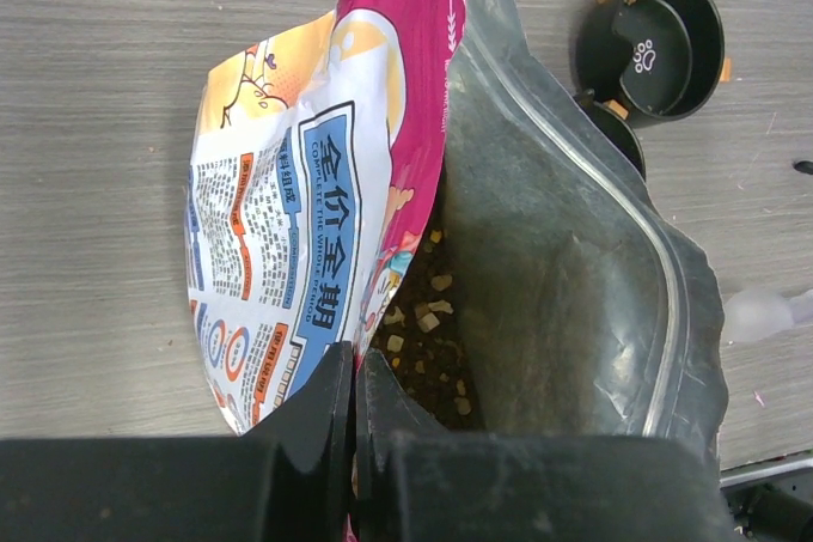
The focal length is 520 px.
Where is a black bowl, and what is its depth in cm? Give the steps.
Position in the image: (650, 41)
Edge pixels: (574, 63), (722, 63)
Size in pixels = 722 − 574 = 148 px
Real size ≈ 13.8 cm
Distance from the camera = focal length × real size / size in pixels = 520 × 13.8 / 148 = 48.5 cm
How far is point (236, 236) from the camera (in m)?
0.242
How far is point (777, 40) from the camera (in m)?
0.558
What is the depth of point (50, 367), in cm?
38.5
